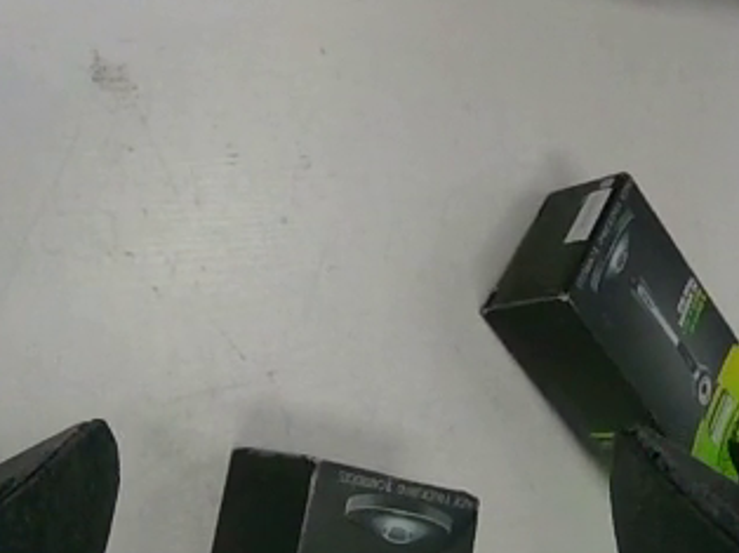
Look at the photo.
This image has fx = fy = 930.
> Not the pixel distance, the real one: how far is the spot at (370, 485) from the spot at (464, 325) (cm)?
14.4 cm.
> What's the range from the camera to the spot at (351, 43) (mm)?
437 mm.
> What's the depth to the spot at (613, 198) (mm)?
484 mm.
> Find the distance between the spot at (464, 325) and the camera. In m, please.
0.477 m.
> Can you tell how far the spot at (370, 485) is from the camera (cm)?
35.4 cm.
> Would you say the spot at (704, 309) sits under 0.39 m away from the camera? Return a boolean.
False
